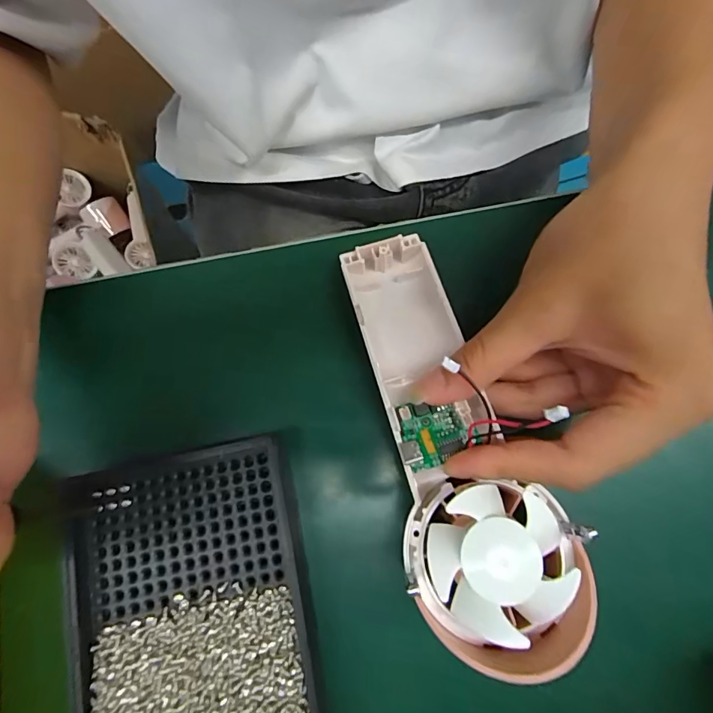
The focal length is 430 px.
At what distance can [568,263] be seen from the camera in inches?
5.96

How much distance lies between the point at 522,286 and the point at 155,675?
20.5 cm

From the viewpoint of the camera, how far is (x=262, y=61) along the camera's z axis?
0.896 ft

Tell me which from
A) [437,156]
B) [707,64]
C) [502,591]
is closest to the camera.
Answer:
[502,591]

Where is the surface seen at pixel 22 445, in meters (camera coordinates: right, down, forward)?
(-0.115, 0.030, 0.149)

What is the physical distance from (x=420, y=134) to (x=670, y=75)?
0.587 feet

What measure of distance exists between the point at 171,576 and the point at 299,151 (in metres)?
0.293

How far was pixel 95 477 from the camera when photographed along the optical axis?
190 mm

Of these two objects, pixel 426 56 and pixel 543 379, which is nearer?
pixel 543 379

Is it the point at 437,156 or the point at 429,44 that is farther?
the point at 437,156

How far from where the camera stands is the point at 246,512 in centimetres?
18.6

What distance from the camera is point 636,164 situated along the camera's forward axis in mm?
150

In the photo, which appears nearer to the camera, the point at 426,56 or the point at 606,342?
the point at 606,342

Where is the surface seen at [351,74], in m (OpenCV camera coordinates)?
(-0.003, -0.194, 0.288)

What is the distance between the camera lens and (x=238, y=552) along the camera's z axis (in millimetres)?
182

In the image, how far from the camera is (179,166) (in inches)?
14.01

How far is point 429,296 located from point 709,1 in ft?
0.590

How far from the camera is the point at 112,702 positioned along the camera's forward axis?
16.6 centimetres

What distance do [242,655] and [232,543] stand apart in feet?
0.132

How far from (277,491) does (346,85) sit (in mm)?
270

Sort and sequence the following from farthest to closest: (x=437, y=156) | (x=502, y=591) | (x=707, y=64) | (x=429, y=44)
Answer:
(x=437, y=156), (x=429, y=44), (x=707, y=64), (x=502, y=591)

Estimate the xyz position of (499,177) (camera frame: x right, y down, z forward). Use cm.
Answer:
(11.0, -13.8, 32.3)

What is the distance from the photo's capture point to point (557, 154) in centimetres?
34.0
